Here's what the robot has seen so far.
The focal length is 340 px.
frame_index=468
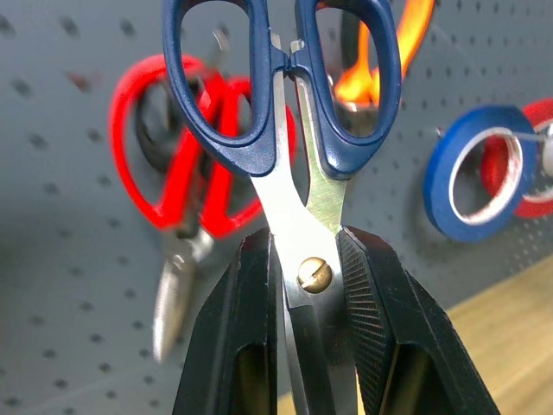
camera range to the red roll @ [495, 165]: 305 mm.
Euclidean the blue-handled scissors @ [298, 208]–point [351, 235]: 16 mm.
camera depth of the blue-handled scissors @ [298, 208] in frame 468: 95 mm.
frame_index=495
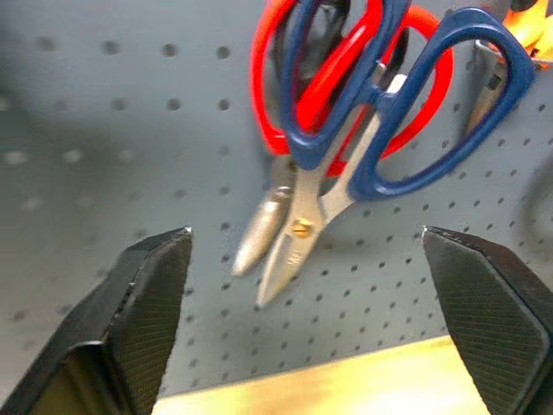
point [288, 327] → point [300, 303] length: 25 mm.
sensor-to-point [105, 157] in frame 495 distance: 165 mm.
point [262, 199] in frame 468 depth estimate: 91 mm.
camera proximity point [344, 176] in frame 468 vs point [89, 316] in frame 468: Point [344, 176] in frame 468.
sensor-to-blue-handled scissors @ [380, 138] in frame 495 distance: 133 mm.
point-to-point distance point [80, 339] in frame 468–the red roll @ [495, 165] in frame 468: 362 mm.
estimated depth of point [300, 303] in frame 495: 257 mm.
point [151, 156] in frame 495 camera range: 170 mm.
